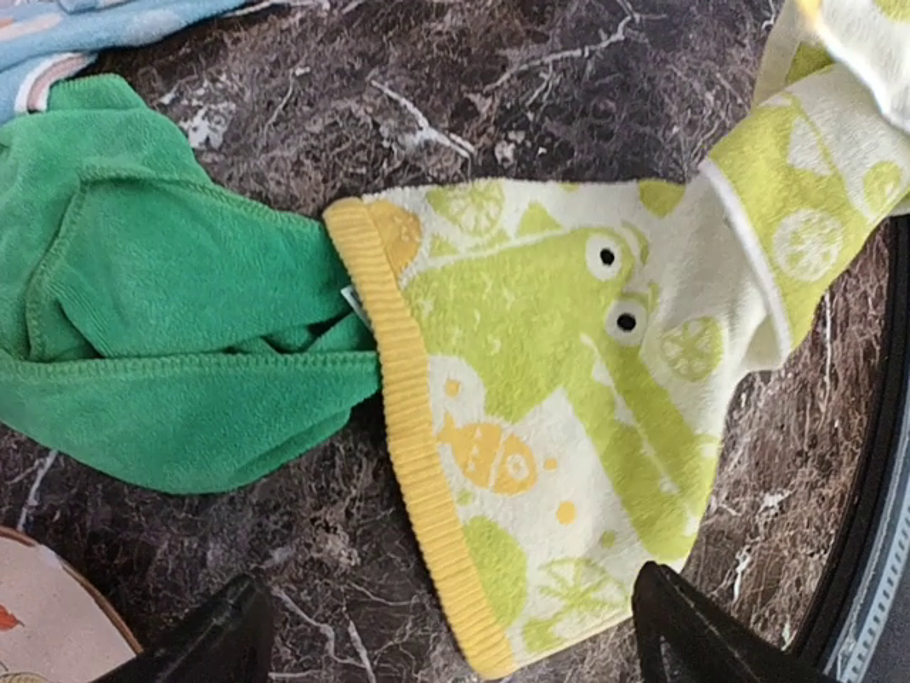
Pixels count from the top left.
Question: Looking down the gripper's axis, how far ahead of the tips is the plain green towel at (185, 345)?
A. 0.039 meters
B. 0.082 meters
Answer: B.

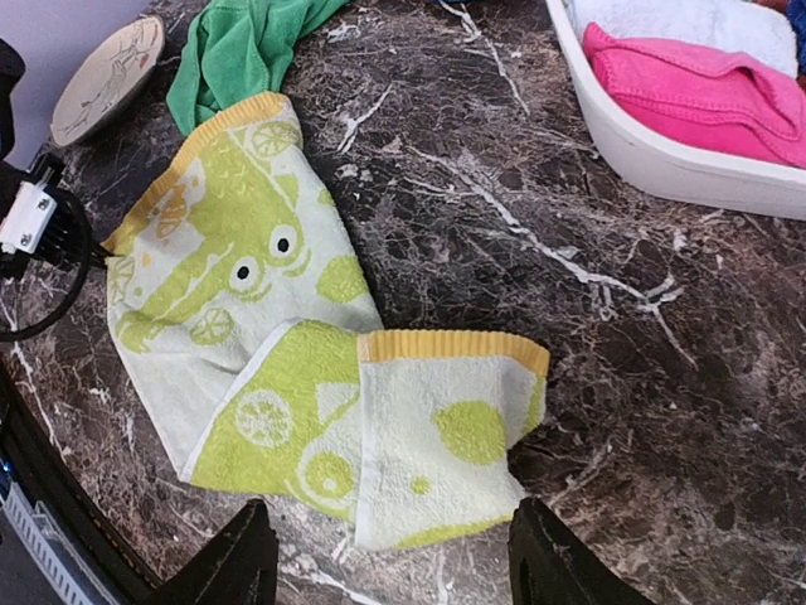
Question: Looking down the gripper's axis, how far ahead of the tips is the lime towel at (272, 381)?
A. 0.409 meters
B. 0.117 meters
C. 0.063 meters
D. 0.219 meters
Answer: B.

